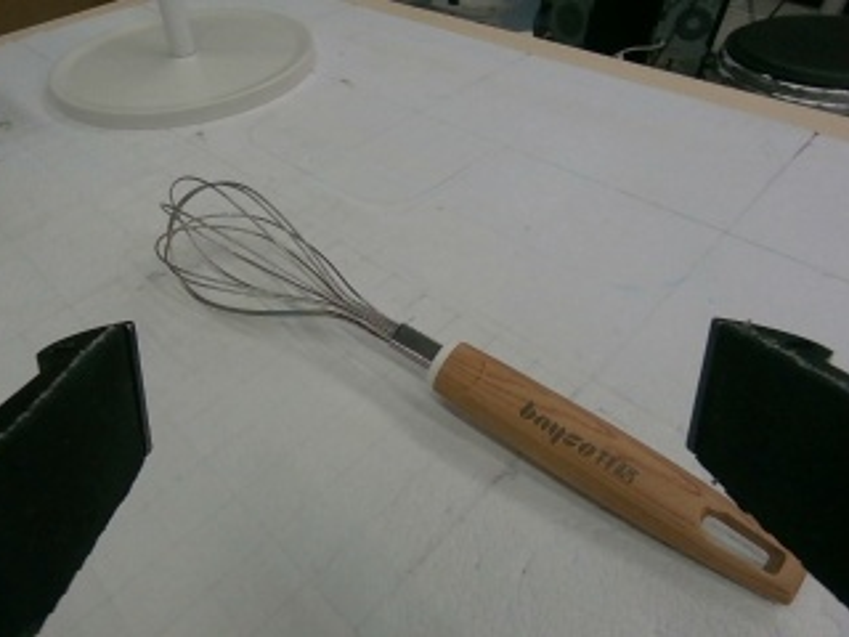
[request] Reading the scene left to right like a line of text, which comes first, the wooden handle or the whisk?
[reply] the whisk
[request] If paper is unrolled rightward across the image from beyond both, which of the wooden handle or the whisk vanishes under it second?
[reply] the wooden handle
